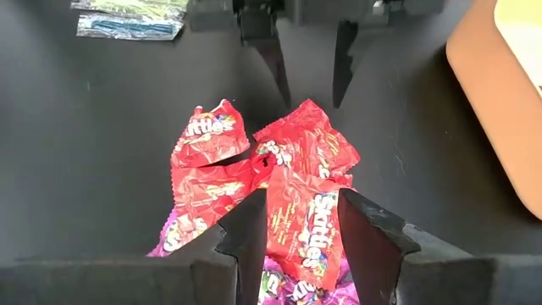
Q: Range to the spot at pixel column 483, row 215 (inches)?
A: 10.3
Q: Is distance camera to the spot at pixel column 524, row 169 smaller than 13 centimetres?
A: nope
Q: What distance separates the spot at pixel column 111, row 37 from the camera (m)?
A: 0.294
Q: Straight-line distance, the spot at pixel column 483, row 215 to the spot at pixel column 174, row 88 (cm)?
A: 32.8
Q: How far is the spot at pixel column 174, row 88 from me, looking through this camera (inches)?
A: 11.0
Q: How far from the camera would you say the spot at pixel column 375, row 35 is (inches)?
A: 7.8
